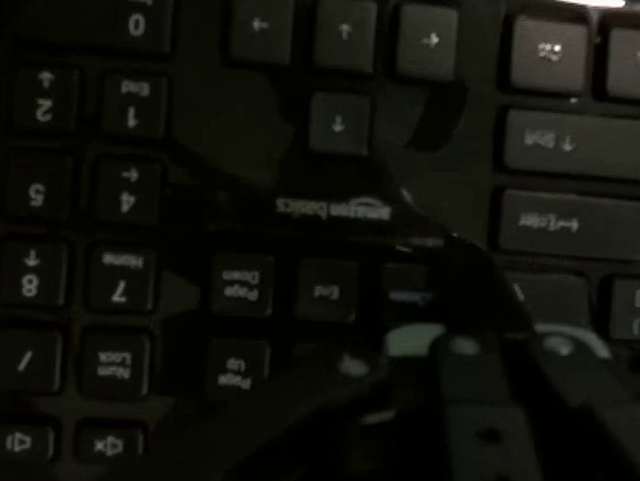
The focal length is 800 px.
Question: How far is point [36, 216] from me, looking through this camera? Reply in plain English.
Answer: Maybe 17.3 cm.

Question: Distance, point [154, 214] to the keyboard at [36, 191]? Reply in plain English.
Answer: Close to 2.6 cm.

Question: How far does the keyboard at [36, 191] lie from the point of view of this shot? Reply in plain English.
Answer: It's roughly 17.3 cm from the lens.

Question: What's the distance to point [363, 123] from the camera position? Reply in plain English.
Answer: Roughly 18.0 cm.

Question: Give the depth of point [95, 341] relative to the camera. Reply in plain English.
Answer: 17.6 cm.

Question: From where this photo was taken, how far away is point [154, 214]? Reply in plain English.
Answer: Around 17.6 cm.

